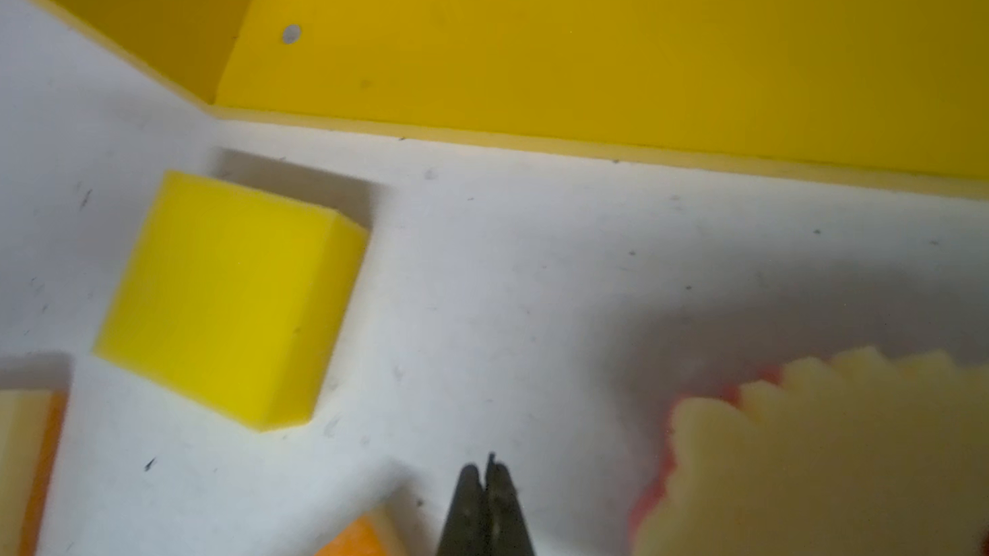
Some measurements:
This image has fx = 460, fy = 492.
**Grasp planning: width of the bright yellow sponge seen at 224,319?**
3.4 inches.

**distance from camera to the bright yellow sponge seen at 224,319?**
6.2 inches.

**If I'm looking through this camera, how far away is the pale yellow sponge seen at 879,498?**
3.5 inches.

